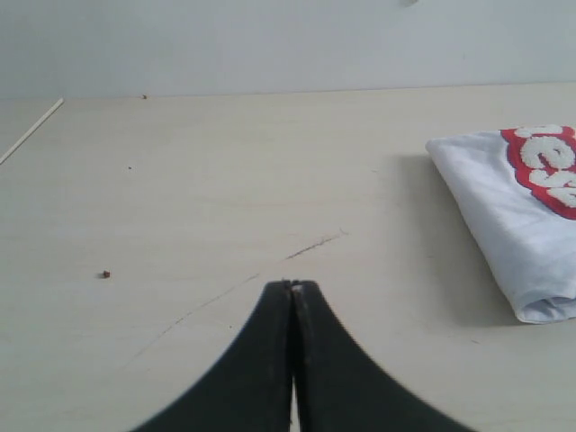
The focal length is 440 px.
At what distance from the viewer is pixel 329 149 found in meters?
0.52

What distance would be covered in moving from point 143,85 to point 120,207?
0.28m

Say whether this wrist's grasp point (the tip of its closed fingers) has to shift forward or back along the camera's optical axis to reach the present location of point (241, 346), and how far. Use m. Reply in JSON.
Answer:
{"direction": "back", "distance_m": 0.036}

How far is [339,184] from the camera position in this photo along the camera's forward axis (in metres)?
0.46

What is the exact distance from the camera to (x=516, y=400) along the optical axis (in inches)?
10.36

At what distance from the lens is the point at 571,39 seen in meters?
0.62

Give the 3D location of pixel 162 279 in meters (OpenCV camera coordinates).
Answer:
(-0.100, 0.067, 0.358)

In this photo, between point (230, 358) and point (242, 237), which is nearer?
point (230, 358)

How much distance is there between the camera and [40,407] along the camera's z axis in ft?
0.90

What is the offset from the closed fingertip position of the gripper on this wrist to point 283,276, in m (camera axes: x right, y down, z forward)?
(-0.004, 0.032, 0.233)

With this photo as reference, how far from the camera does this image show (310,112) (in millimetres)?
606

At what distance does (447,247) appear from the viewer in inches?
14.63

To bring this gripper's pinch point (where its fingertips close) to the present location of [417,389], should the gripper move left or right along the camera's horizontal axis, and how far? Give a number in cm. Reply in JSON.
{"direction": "right", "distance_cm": 7.8}

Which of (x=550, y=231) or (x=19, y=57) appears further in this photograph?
(x=19, y=57)

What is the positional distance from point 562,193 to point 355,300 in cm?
19.0

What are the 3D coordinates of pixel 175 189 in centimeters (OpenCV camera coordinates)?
(-11.5, -0.7, 46.4)

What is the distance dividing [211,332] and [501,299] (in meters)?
0.21

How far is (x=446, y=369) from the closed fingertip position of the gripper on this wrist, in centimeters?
20.5

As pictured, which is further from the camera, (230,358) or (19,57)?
(19,57)

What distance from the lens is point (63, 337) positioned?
317 millimetres

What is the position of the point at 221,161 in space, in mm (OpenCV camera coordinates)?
(-74, -40, 506)

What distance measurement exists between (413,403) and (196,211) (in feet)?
1.25

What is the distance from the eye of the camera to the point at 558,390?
0.874 ft

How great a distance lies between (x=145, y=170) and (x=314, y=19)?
304 millimetres

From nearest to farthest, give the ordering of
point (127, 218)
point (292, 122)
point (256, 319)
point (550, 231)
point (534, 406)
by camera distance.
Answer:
point (256, 319), point (534, 406), point (550, 231), point (127, 218), point (292, 122)

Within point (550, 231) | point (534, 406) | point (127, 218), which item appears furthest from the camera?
point (127, 218)

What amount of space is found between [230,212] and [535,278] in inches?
10.10
